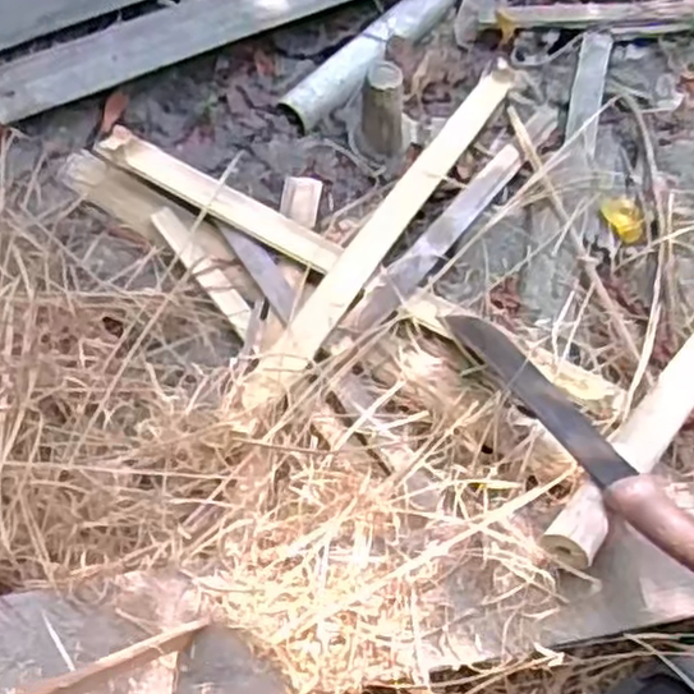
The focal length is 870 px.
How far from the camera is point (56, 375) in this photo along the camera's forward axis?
75.1cm

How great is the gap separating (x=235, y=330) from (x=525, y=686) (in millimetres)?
431

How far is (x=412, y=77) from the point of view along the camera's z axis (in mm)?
1068

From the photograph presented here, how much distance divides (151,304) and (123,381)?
0.268 feet

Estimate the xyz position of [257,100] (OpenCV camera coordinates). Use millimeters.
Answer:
(-100, -269, 1038)

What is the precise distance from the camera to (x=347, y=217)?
95.8cm

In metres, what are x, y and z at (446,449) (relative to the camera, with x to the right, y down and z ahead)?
(0.091, 0.095, 0.784)

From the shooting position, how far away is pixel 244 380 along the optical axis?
2.477 ft

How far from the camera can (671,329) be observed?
0.896 metres

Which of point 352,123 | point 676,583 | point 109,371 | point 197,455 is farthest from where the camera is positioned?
point 352,123

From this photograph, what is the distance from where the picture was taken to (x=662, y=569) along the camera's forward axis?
633 millimetres

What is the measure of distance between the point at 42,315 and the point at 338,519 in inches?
14.59

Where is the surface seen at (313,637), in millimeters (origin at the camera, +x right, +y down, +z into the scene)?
(-23, 198, 567)

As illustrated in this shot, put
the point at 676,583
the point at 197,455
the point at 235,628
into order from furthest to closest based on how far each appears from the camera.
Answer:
the point at 197,455 → the point at 676,583 → the point at 235,628

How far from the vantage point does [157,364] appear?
83.6 cm

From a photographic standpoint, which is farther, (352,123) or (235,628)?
(352,123)

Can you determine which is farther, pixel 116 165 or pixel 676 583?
pixel 116 165

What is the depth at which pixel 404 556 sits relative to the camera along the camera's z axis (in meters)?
0.605

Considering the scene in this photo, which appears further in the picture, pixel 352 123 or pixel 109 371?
pixel 352 123

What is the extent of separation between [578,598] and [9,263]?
1.883 ft

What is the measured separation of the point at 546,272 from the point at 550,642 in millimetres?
414

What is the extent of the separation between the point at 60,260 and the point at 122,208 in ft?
0.319

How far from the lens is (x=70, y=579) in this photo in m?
0.575
